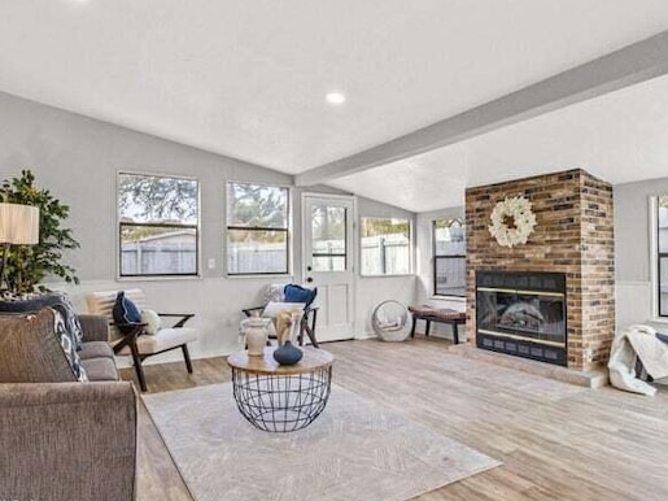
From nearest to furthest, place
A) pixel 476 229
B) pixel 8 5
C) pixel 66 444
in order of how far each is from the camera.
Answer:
pixel 66 444, pixel 8 5, pixel 476 229

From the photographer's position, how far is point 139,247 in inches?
188

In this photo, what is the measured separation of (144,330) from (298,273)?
223cm

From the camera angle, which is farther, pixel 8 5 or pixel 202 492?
pixel 8 5

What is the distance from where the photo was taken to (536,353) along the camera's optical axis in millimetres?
4510

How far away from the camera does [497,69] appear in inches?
108

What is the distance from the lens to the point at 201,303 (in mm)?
5058

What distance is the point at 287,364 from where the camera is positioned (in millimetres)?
2740

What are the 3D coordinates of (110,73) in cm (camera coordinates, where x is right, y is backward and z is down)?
(-170, -336, -135)

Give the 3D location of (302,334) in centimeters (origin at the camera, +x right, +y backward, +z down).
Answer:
(-38, -532, 100)

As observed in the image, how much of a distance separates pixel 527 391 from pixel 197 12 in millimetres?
3696

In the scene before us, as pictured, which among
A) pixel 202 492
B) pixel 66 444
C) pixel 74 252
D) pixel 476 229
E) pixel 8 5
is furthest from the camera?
pixel 476 229

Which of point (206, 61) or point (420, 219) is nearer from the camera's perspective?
point (206, 61)

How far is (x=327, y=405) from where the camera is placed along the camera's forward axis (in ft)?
11.0

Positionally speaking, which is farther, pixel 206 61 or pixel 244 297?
pixel 244 297

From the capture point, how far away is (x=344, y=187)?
606 cm

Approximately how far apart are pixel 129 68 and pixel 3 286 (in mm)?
2202

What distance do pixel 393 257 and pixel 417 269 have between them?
45 cm

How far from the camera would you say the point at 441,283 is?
21.4 ft

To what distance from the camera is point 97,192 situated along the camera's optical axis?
4537mm

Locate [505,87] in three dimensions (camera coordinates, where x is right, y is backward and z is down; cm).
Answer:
(112, -298, -107)

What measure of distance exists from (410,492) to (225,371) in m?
2.72

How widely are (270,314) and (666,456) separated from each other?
344cm
